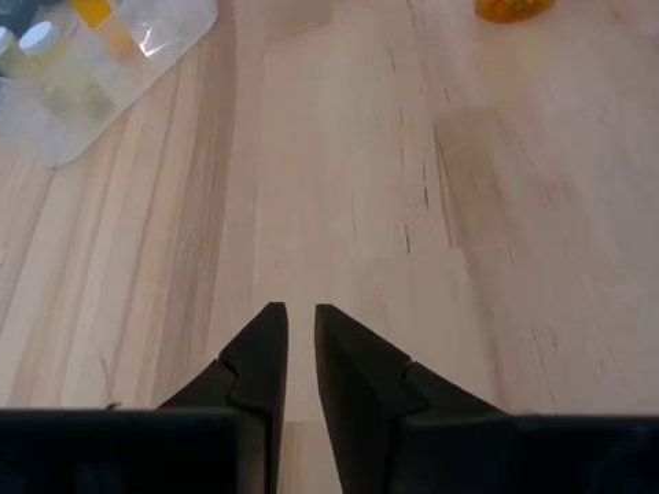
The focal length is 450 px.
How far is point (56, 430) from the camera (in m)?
0.03
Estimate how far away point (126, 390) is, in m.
0.21
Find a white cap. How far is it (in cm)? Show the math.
Position in the image: (39, 40)
Edges: (26, 53), (53, 26)
Span in pixels = √((53 - 26)² + (53 - 26)²) = 38 px
True span ≈ 2.5 cm
Distance from the camera = focal length · true span / span in pixels = 450 · 2.5 / 38 = 29.6 cm
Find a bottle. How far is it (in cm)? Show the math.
Position in the image: (76, 93)
Edges: (47, 83), (85, 62)
Span in pixels = √((85 - 47)² + (83 - 62)²) = 43 px
True span ≈ 2.9 cm
Distance from the camera = focal length · true span / span in pixels = 450 · 2.9 / 43 = 30.3 cm
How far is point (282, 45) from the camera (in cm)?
29.9
